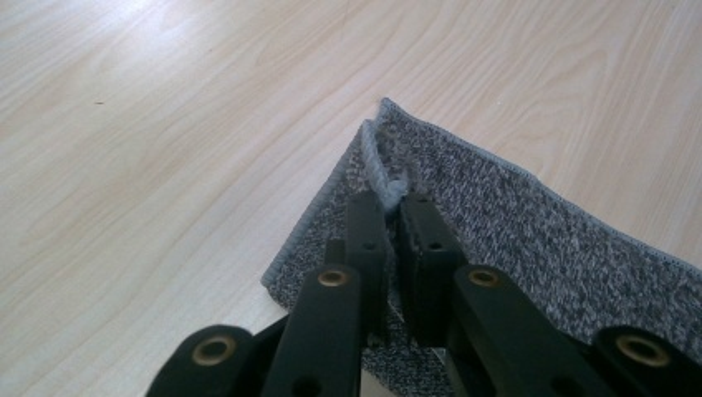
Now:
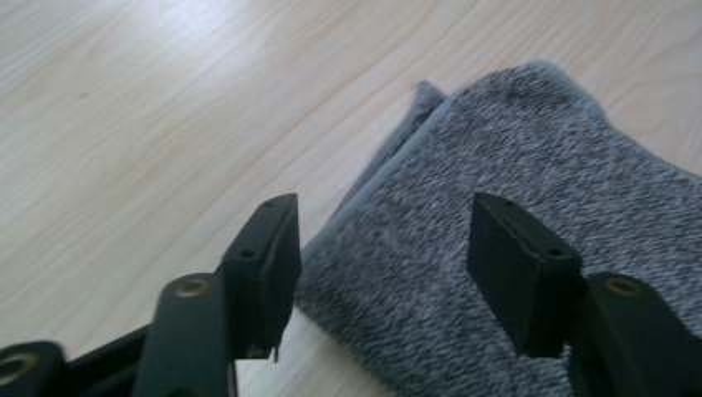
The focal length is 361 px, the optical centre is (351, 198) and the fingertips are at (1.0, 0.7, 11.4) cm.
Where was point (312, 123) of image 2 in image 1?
[298, 129]
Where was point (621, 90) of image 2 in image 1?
[526, 105]
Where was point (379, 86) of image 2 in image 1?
[351, 100]
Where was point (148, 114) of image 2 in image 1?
[160, 120]
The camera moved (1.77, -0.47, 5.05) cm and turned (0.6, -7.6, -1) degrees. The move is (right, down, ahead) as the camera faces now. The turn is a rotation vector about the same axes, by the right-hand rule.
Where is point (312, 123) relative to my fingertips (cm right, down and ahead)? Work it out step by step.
Match in image 1: (298, 129)
Lens distortion: small
With the camera's turn undone = (298, 129) rotated by (-0.6, 7.6, 1) degrees = (347, 133)
Disparity in x = 347 - 312 = 35 px
Pixels from centre = 347 - 351 = -4 px
Depth = (focal length * move right - pixels from centre * move ahead) / disparity = (361 * 1.77 - (-4) * 5.05) / 35 = (638.97 - (-20.2)) / 35 = 659.17 / 35 = 18.8 cm
Right of the camera = (x - centre x) * depth / focal length = (312 - 351) * 18.8 / 361 = -2.0 cm
Down from the camera = (y - centre y) * depth / focal length = (123 - 198) * 18.8 / 361 = -3.9 cm
Offset = (right, down, depth) - fingertips = (-2.0, -3.9, 18.8) - (1.0, 0.7, 11.4) = (-3.0, -4.6, 7.4) cm
Would the fingertips close on that exact spot? no
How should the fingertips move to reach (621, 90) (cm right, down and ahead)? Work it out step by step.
Match in image 1: (526, 105)
Lens distortion: small
With the camera's turn undone = (526, 105) rotated by (-0.6, 7.6, 1) degrees = (591, 106)
Disparity in x = 591 - 621 = -30 px
Pixels from centre = 591 - 351 = 240 px
Depth = (focal length * move right - pixels from centre * move ahead) / disparity = (361 * 1.77 - 240 * 5.05) / (-30) = (638.97 - 1212) / (-30) = -573.03 / (-30) = 19.1 cm
Right of the camera: about 14.5 cm
Down from the camera: about -5.8 cm
Offset = (right, down, depth) - fingertips = (14.5, -5.8, 19.1) - (1.0, 0.7, 11.4) = (13.5, -6.5, 7.7) cm
Would the fingertips close on that exact spot? no
